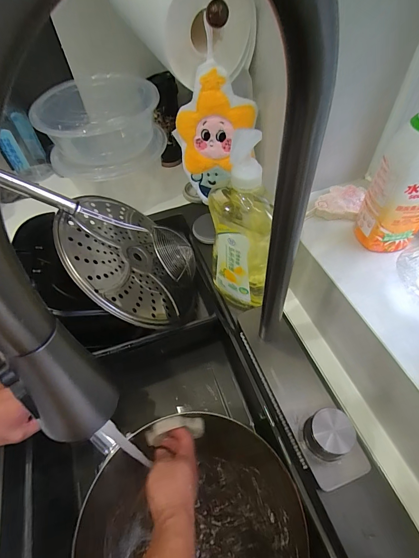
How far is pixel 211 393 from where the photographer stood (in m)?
0.623

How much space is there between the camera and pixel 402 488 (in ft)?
1.113

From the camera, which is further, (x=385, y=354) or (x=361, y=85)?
(x=361, y=85)

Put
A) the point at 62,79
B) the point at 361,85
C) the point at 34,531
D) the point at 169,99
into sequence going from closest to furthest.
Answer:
1. the point at 34,531
2. the point at 361,85
3. the point at 62,79
4. the point at 169,99

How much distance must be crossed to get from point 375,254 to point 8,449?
0.557 metres

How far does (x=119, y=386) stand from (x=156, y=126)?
0.547 metres

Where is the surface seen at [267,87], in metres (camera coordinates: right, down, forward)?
(0.079, -0.261, 0.407)

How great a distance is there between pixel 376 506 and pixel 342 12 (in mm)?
535

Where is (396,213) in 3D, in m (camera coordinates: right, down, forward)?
(0.222, -0.077, 0.355)

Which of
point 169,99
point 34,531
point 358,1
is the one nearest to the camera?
point 358,1

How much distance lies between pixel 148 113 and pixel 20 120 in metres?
0.341

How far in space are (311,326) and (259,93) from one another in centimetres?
34.9

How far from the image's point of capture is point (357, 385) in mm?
398

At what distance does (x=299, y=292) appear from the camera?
500mm

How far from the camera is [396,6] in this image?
1.078 feet

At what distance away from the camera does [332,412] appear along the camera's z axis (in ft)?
1.103

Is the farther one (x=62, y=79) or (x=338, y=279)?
(x=62, y=79)

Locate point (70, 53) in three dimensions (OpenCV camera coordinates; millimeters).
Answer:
(-286, -463, 616)

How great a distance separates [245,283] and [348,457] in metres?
0.249

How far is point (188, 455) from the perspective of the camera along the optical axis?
0.420 meters

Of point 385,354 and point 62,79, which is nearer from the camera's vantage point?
point 385,354

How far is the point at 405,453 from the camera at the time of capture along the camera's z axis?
345 mm

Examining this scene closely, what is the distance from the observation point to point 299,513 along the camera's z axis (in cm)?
46.3
